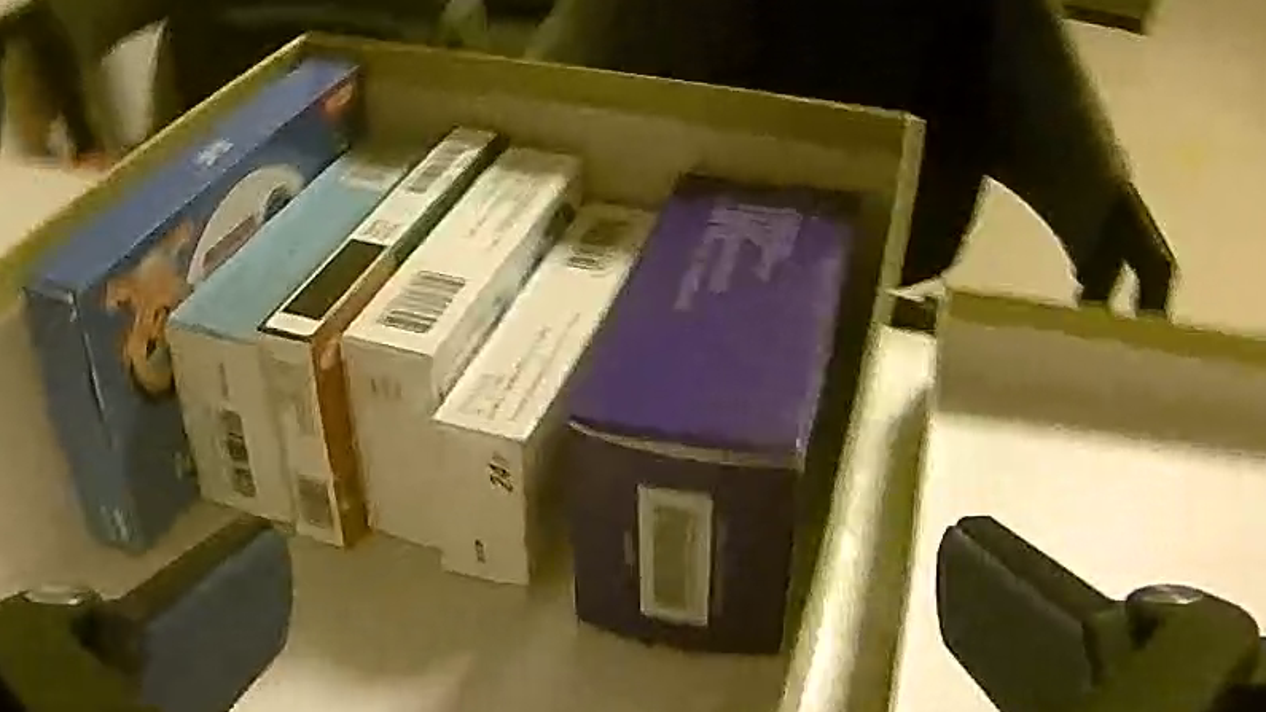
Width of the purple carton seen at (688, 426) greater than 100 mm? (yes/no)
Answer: No
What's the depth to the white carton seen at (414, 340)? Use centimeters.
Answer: 34.3 cm
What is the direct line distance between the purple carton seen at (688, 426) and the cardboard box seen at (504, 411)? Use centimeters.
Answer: 6.1 cm
